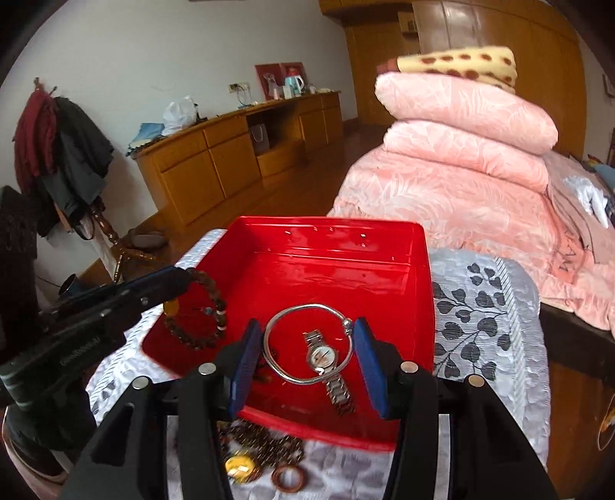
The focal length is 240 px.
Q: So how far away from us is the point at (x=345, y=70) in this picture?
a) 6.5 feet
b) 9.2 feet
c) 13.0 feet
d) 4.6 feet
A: b)
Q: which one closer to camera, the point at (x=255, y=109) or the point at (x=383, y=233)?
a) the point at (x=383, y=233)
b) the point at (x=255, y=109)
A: a)
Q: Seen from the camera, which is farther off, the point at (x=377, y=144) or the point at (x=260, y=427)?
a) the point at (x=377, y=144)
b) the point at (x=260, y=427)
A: a)
